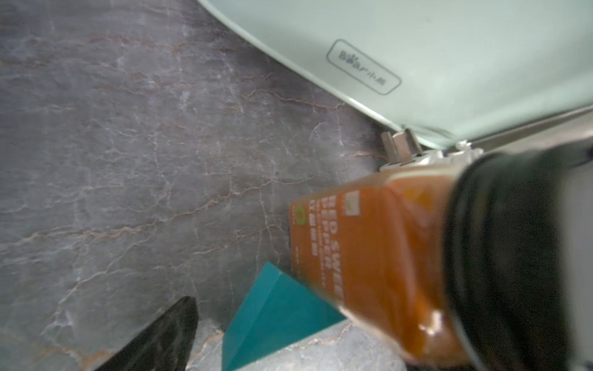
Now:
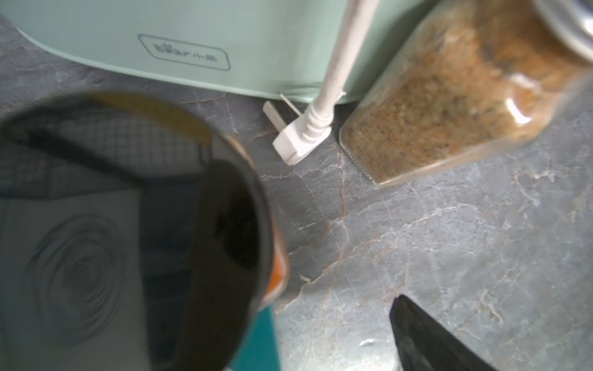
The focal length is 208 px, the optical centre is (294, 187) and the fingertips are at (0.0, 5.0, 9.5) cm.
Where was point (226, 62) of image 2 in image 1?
[389, 89]
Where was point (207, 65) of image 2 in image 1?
[368, 84]
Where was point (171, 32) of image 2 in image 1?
[372, 49]
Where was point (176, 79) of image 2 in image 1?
[320, 82]
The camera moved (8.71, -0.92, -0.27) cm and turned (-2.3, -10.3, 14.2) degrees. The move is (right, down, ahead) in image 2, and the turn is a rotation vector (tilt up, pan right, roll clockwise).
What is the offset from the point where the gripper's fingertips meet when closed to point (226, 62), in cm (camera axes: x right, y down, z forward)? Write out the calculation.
Match in image 1: (389, 89)
Lens distortion: small
Without the rotation = (389, 89) rotated by (2.3, 10.3, -14.2) degrees = (408, 41)
Parallax in x = 408 - 226 = 182 px
Pixels from centre = 408 - 294 = 114 px
Depth = (focal length * move right - pixels from centre * move ahead) / parallax = (208 * 8.71 - 114 * (-0.27)) / 182 = (1811.68 - (-30.78)) / 182 = 1842.46 / 182 = 10.1 cm
Right of the camera ≈ -3.3 cm
Down from the camera ≈ -5.7 cm
From the fingertips = (right, down, depth) - fingertips = (-3.3, -5.7, 10.1) - (0.0, 5.0, 9.5) = (-3.3, -10.7, 0.6) cm
Between the fingers? no
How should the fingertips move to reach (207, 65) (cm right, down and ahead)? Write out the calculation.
Match in image 1: (368, 84)
Lens distortion: small
Without the rotation = (368, 84) rotated by (2.3, 10.3, -14.2) degrees = (383, 44)
Parallax in x = 383 - 207 = 176 px
Pixels from centre = 383 - 294 = 89 px
Depth = (focal length * move right - pixels from centre * move ahead) / parallax = (208 * 8.71 - 89 * (-0.27)) / 176 = (1811.68 - (-24.03)) / 176 = 1835.71 / 176 = 10.4 cm
Right of the camera ≈ -4.4 cm
Down from the camera ≈ -5.7 cm
From the fingertips = (right, down, depth) - fingertips = (-4.4, -5.7, 10.4) - (0.0, 5.0, 9.5) = (-4.4, -10.7, 0.9) cm
Between the fingers? no
